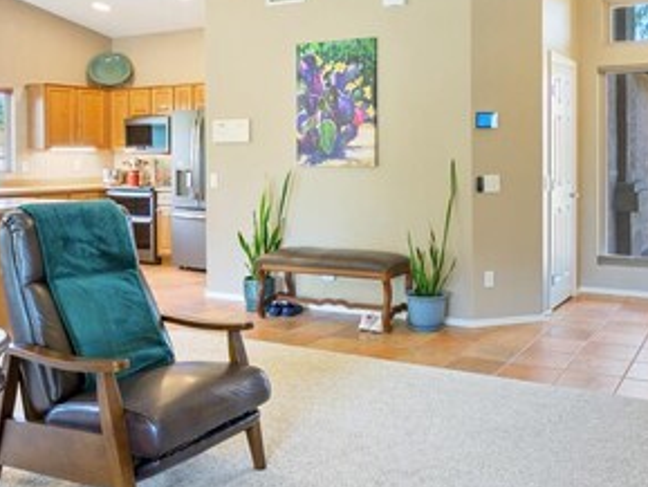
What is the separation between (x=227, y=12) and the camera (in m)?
5.95

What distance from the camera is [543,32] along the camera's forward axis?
493 cm

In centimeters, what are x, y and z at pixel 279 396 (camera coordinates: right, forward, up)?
(-22, 382, -80)

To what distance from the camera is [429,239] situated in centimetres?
514

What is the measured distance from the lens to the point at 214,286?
6.42 metres

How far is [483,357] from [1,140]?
680 centimetres

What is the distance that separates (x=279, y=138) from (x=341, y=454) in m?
3.29

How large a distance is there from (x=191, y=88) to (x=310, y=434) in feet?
20.0

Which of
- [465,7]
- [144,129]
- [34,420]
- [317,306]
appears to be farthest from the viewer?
[144,129]

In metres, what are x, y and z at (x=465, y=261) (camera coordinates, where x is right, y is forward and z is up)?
(1.07, 5.01, -0.13)

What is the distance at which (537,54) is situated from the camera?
193 inches

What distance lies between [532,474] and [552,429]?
466 mm

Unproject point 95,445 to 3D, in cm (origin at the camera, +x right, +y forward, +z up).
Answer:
(-76, 253, -67)

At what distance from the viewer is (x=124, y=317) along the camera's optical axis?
2973 millimetres

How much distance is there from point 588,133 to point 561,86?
0.77m

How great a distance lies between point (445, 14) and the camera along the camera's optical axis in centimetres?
481

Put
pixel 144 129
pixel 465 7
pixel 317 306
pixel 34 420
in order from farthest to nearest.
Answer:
pixel 144 129, pixel 317 306, pixel 465 7, pixel 34 420

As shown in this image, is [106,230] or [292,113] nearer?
[106,230]

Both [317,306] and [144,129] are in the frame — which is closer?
[317,306]

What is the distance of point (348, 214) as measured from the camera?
5.50m

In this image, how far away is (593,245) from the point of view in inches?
244

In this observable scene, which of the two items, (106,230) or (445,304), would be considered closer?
(106,230)

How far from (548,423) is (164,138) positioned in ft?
20.7
